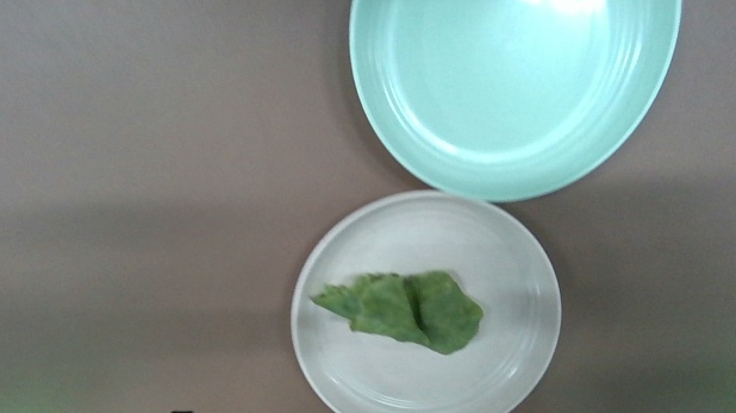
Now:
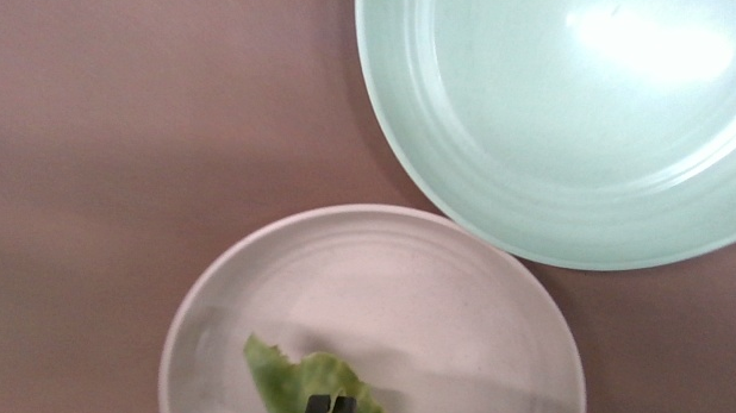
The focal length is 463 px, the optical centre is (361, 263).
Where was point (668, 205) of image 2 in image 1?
[569, 144]
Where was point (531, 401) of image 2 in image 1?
[526, 288]
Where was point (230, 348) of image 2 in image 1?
[327, 312]
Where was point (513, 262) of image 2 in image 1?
[489, 206]
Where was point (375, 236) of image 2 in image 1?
[400, 214]
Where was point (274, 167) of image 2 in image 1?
[324, 190]
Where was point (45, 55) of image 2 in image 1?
[163, 163]
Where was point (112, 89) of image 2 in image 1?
[209, 172]
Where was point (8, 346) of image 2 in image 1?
[176, 359]
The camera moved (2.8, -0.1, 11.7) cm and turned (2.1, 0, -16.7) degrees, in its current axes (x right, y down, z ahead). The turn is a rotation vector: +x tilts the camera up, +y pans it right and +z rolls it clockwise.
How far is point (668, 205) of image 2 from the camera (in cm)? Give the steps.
Match in image 1: (569, 144)
Lens distortion: small
With the camera's turn undone = (569, 144) rotated by (-2.1, 0, 16.7) degrees = (591, 226)
Disparity in x = 591 - 668 = -77 px
Pixels from centre = 591 - 361 = 230 px
Depth = (focal length × move right - pixels from centre × move ahead) / disparity = (463 × 2.8 - 230 × 11.7) / (-77) = (1296.4 - 2691) / (-77) = -1394.6 / (-77) = 18.1 cm
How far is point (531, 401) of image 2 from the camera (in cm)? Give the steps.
Match in image 1: (526, 288)
Lens distortion: small
With the camera's turn undone = (526, 288) rotated by (-2.1, 0, 16.7) degrees = (510, 351)
Disparity in y = 351 - 401 = -50 px
Pixels from centre = 351 - 263 = 88 px
Depth = (focal length × move down - pixels from centre × move ahead) / disparity = (463 × (-0.1) - 88 × 11.7) / (-50) = (-46.3 - 1029.6) / (-50) = -1075.9 / (-50) = 21.5 cm
